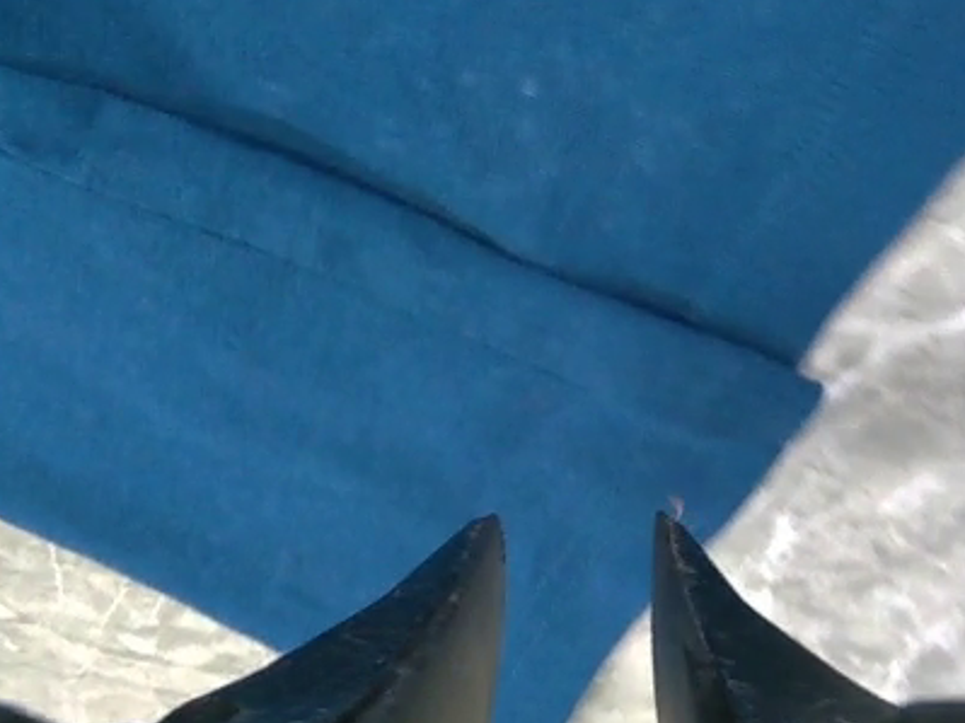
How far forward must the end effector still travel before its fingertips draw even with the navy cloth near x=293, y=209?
Roughly 6.1 centimetres ahead of the tips.
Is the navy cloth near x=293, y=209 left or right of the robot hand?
I'm going with left.
